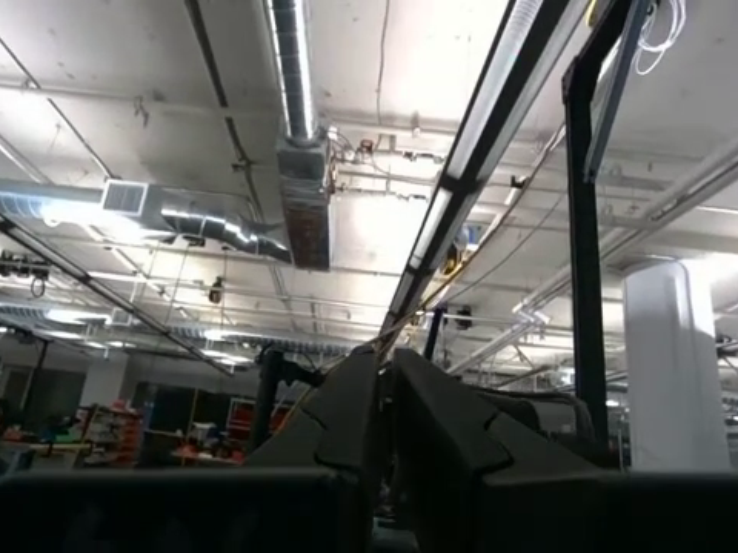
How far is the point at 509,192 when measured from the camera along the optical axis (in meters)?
3.199

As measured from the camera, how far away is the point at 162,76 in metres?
2.547

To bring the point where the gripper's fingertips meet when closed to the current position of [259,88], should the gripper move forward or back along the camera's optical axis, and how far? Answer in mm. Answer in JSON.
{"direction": "forward", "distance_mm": 2473}

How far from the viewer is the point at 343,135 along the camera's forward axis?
2838 millimetres

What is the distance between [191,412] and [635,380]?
3.779 meters

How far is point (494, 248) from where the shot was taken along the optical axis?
3767 millimetres

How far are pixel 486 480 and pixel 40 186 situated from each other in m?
3.971

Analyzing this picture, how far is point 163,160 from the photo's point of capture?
3.217 metres

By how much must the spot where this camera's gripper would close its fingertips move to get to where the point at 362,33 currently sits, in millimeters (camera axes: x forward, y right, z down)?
(2111, -37, -1105)

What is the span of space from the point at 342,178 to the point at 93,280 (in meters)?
3.041

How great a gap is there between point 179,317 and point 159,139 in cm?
262.5

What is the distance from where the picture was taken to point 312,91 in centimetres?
222.3

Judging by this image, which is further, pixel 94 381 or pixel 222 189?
pixel 94 381

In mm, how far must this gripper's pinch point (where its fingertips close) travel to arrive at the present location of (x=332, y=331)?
5220

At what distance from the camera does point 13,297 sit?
16.014 feet

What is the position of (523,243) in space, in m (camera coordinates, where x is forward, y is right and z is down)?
(3.609, 1.094, -0.234)

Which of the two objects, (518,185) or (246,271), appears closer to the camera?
(518,185)

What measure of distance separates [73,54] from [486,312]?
3.820 m

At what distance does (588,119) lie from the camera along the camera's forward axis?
2.987ft

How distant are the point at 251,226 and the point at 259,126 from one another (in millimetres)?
898

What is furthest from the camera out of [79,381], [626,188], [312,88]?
[79,381]

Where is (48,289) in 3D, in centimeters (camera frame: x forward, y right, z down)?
(491.8, -330.3, 13.4)

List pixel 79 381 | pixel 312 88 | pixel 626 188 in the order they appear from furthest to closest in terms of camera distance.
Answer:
pixel 79 381 → pixel 626 188 → pixel 312 88

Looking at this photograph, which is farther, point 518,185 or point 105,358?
point 105,358

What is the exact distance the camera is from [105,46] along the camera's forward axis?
2399 mm

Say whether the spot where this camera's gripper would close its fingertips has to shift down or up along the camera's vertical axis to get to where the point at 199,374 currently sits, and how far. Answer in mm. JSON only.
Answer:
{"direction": "down", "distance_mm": 981}

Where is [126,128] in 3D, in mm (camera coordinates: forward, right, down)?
(2938, -1471, -901)
